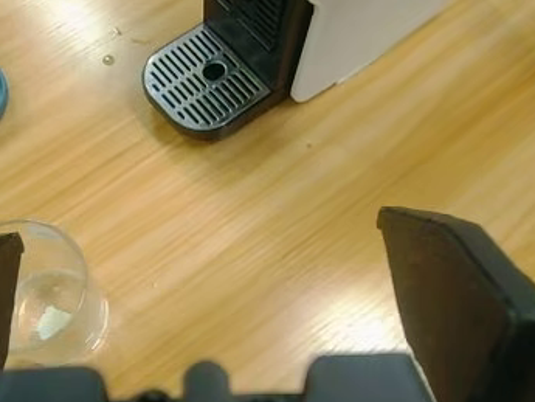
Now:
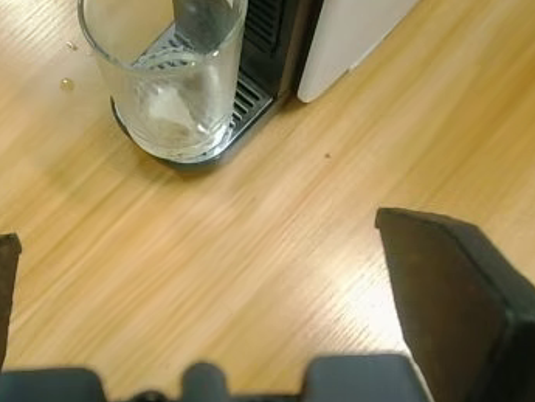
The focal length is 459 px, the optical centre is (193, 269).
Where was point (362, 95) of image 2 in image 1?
[344, 104]
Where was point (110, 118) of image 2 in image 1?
[139, 89]
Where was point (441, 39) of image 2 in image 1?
[414, 72]
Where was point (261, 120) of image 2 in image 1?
[258, 107]
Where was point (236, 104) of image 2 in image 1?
[240, 90]
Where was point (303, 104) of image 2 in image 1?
[295, 103]
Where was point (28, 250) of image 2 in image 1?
[55, 180]
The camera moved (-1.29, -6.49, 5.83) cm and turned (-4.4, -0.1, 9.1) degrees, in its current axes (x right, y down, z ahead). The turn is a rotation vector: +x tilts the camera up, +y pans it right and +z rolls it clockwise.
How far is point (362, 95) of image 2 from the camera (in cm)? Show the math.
Same point in image 1: (344, 104)
Lens distortion: small
Without the rotation = (344, 104) rotated by (4.4, 0.1, -9.1) degrees = (318, 40)
Shift in y = 40 - 95 = -55 px
Pixels from centre = 40 - 269 = -229 px
Depth = (focal length * move down - pixels from centre * move ahead) / shift = (459 * (-6.49) - (-229) * 5.83) / (-55) = (-2978.91 - (-1335.07)) / (-55) = -1643.84 / (-55) = 29.9 cm
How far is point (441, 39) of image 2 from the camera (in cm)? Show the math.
Same point in image 1: (414, 72)
Lens distortion: small
Without the rotation = (414, 72) rotated by (4.4, 0.1, -9.1) degrees = (386, -6)
Shift in x = 386 - 441 = -55 px
Pixels from centre = 386 - 193 = 193 px
Depth = (focal length * move right - pixels from centre * move ahead) / shift = (459 * (-1.29) - 193 * 5.83) / (-55) = (-592.11 - 1125.19) / (-55) = -1717.3 / (-55) = 31.2 cm
